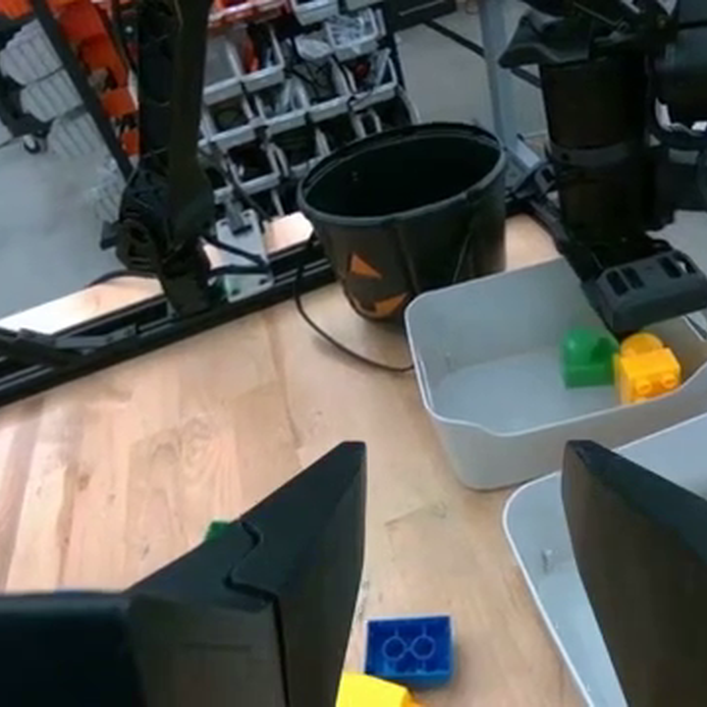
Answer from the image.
My fingers vs the green block at <588, 346>: how far apart, left to right? Reply in plain English.
Answer: 12 cm right.
For alignment with the blue block at <409, 660>, how should the TCP move across and up or down in its own frame? Reply in plain English.
Answer: Needs 1 cm left and 22 cm down to point at the blue block at <409, 660>.
Does the TCP fall short of the green block at <588, 346> after 60 cm along its heading?
Answer: No
Looking at this photo, what's the depth of the blue block at <409, 660>? Reply in plain English.
Answer: 34 cm, roughly.
